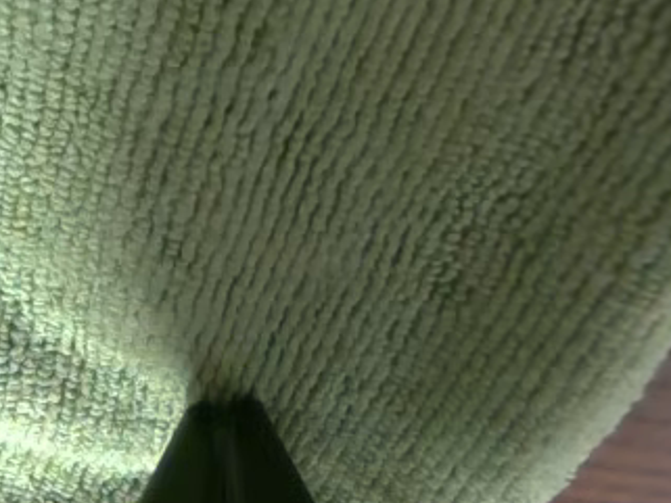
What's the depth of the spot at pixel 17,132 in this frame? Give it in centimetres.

6.4 cm

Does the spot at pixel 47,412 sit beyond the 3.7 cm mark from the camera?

Yep

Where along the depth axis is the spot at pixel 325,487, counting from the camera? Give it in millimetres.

95 mm

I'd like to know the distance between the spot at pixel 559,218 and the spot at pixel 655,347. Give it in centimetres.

2.2 cm

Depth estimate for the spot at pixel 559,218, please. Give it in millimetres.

75 mm

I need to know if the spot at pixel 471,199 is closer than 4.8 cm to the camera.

Nope

